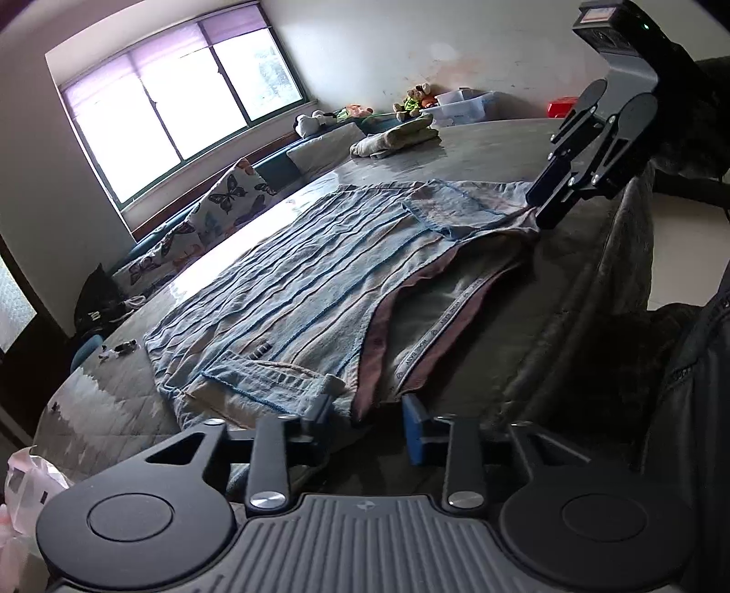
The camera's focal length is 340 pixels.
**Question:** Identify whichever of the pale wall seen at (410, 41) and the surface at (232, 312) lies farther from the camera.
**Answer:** pale wall seen at (410, 41)

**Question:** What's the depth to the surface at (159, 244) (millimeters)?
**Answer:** 1707

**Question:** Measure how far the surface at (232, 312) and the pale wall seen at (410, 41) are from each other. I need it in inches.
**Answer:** 94.5

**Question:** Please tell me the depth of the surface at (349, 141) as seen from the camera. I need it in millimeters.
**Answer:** 2193

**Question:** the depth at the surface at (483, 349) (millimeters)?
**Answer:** 191

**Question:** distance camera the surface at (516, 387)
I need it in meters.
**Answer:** 0.163

